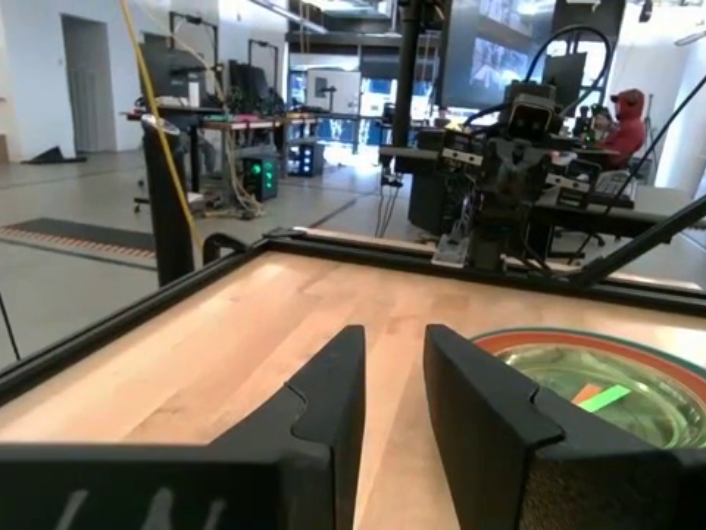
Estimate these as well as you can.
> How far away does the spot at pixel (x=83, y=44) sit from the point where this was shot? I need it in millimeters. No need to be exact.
roughly 6090 millimeters
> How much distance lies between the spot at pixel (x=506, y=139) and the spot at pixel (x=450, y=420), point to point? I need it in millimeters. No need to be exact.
roughly 607 millimeters
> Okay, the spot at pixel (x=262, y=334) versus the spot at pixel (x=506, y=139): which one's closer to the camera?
the spot at pixel (x=262, y=334)
